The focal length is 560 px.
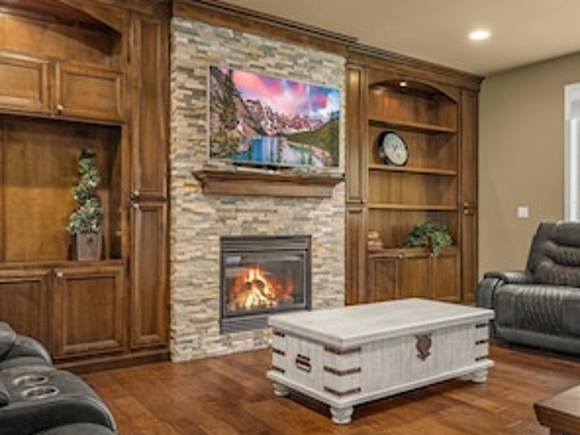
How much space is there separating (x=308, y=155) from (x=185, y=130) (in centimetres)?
113

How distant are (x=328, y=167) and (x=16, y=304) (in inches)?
106

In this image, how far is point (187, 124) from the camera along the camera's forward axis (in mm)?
4357

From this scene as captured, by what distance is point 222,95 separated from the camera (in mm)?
4469

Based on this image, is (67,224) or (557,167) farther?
(557,167)

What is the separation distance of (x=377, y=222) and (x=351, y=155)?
3.41 feet

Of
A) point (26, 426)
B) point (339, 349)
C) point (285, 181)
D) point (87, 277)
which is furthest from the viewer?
point (285, 181)

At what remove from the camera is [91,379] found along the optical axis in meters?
3.86

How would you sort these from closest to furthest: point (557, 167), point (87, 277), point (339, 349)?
point (339, 349) < point (87, 277) < point (557, 167)

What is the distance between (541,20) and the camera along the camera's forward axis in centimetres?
461

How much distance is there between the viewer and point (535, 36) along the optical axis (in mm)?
5003

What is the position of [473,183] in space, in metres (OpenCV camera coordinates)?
(2.21, -0.40, 6.47)

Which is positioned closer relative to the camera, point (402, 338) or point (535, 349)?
point (402, 338)

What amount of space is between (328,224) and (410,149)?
1936 mm

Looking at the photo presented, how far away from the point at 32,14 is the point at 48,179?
117 centimetres

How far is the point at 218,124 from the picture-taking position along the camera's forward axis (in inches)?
175

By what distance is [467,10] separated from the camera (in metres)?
4.45

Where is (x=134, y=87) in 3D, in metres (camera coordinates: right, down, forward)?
(-1.11, -0.94, 4.22)

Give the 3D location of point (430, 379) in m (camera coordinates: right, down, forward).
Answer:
(0.84, 0.96, 3.19)

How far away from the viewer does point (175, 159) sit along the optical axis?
432 centimetres

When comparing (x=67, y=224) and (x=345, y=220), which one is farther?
(x=345, y=220)

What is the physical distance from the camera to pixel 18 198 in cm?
423

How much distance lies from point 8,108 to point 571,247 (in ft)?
14.7
